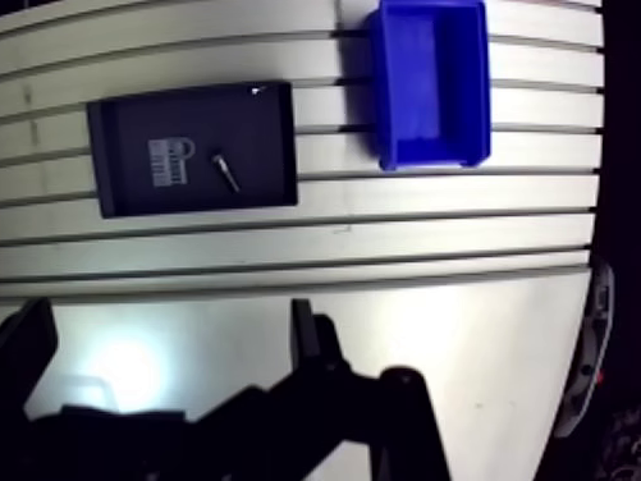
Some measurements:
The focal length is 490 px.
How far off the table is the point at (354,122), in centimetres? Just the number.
0.0
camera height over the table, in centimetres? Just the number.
51.2
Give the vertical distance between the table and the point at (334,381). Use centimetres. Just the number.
41.3
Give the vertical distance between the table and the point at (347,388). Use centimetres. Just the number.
41.0
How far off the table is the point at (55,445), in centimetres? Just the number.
44.1
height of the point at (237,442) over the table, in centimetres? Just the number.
44.0
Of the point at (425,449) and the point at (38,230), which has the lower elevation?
point at (38,230)
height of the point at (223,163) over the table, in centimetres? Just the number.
1.8
